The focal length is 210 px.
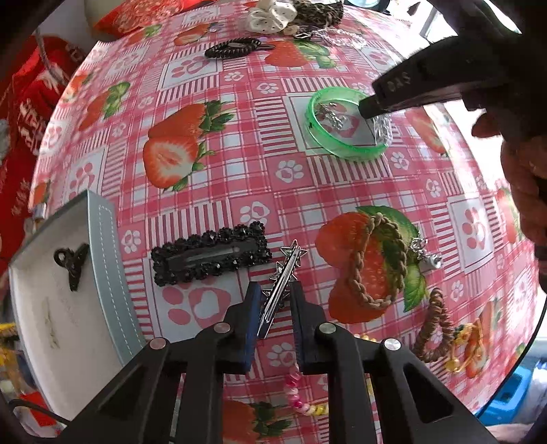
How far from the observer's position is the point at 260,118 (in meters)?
0.155

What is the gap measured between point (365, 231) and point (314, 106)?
11.3 cm

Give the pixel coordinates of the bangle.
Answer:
(328, 140)

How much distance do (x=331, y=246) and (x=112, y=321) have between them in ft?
0.492

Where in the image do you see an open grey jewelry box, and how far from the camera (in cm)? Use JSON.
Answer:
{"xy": [103, 246], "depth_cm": 10.9}

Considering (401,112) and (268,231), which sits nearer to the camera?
(268,231)

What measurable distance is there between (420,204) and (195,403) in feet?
0.621

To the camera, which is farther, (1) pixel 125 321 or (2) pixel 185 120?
(2) pixel 185 120

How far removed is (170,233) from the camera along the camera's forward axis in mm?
135

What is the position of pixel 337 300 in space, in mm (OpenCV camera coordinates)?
(40, 44, 128)

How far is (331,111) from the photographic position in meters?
0.159

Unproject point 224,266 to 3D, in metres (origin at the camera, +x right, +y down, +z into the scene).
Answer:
(-0.032, 0.020, 0.126)

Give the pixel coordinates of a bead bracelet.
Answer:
[301, 393]

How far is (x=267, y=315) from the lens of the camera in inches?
4.82

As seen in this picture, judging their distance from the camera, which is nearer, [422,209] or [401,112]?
[422,209]

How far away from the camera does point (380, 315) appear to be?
0.126m

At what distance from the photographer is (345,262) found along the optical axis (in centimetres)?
13.3

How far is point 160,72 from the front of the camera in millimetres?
173

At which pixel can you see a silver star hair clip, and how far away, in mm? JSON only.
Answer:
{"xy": [284, 280], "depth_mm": 128}

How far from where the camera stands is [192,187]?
0.465 feet

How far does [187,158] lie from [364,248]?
0.475 feet

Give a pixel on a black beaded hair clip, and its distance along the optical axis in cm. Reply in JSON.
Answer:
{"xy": [209, 256], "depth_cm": 12.7}
